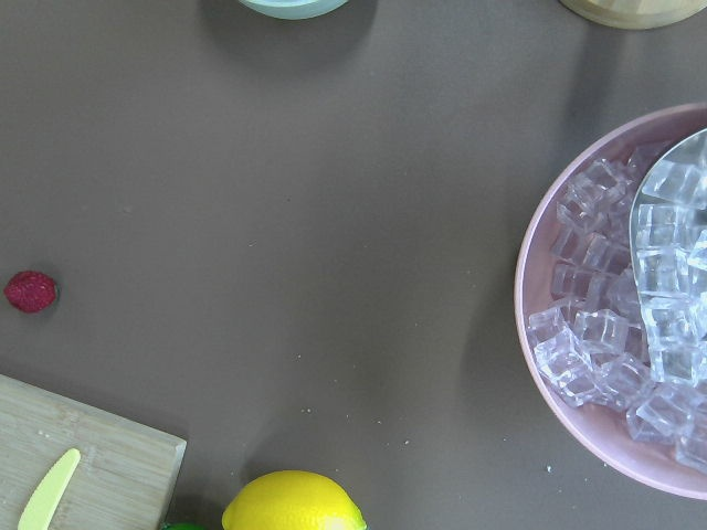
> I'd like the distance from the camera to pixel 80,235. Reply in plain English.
393 mm.
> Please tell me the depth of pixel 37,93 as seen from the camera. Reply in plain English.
I'd estimate 400 mm.
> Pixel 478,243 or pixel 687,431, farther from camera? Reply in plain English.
Pixel 478,243, by depth.
